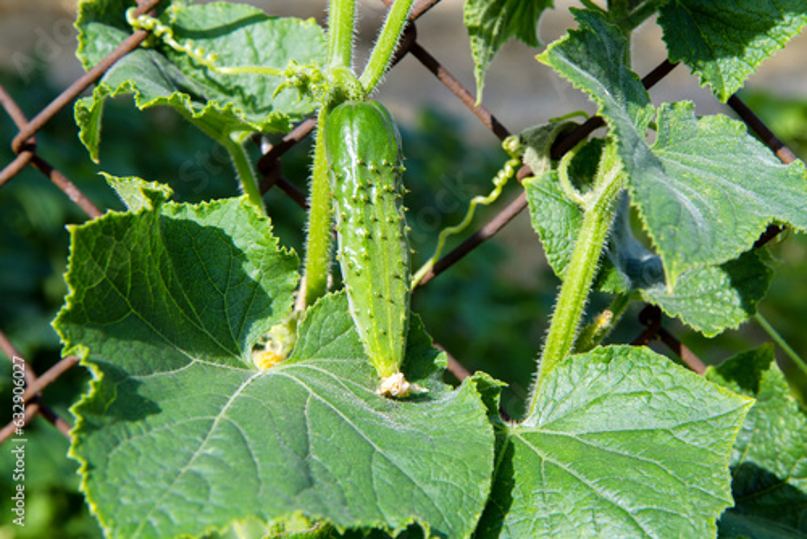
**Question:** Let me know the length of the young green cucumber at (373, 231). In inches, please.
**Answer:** 3.5

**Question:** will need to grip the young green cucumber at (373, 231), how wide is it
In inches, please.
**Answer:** 0.8

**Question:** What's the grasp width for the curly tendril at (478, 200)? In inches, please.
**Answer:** 0.2

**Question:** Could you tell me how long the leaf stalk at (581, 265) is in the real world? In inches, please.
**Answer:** 3.5

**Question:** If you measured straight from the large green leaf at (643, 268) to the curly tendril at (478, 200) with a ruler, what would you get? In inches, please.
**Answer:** 2.4

